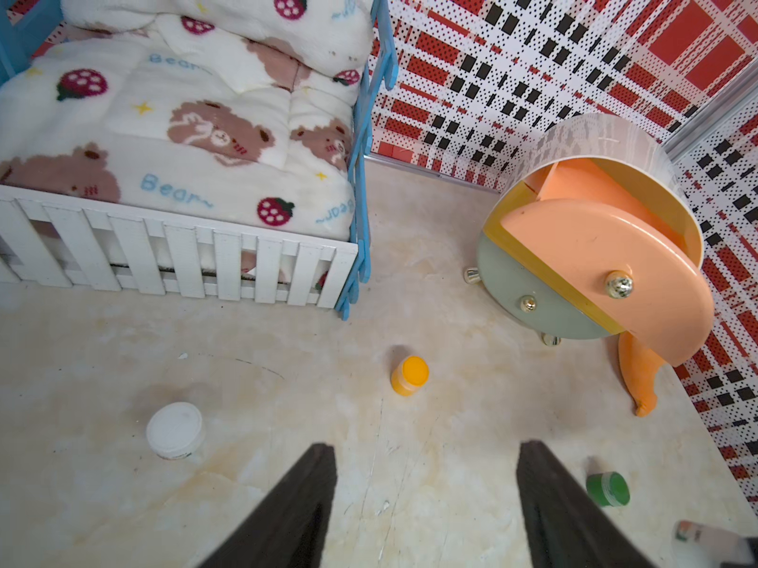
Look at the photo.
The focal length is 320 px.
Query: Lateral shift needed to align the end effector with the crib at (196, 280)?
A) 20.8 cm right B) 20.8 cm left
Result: B
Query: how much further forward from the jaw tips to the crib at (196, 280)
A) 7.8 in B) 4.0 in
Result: A
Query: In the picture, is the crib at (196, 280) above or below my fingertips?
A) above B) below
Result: A
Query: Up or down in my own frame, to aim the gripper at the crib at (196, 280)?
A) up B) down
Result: B
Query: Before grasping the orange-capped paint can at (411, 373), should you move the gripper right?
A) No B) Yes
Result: A
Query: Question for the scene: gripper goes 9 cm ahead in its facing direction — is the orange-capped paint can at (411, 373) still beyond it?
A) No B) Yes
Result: B
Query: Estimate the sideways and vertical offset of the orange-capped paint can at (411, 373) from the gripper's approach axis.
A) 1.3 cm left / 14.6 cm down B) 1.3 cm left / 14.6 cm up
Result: A
